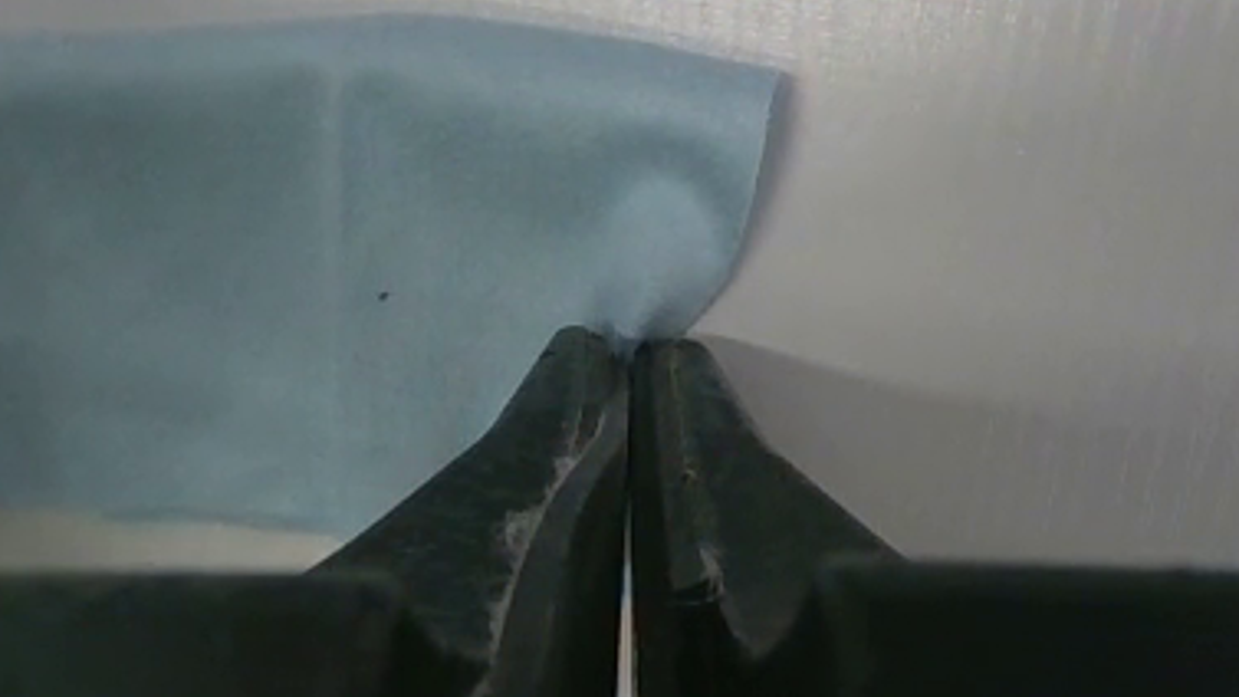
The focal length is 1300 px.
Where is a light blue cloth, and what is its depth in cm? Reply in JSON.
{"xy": [211, 271], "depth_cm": 16.6}
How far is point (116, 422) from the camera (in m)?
0.17
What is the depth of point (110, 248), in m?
0.17
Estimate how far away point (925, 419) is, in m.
0.15
